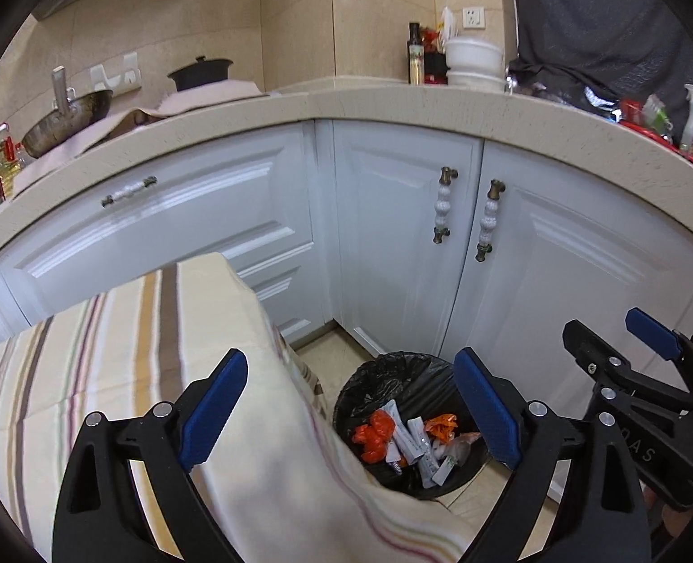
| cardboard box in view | 0 |
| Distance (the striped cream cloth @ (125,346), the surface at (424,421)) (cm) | 49.0 |
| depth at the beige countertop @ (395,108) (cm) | 35.4 |
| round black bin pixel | (350,391) |
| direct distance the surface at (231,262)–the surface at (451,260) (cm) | 47.8 |
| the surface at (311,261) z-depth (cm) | 76.3 |
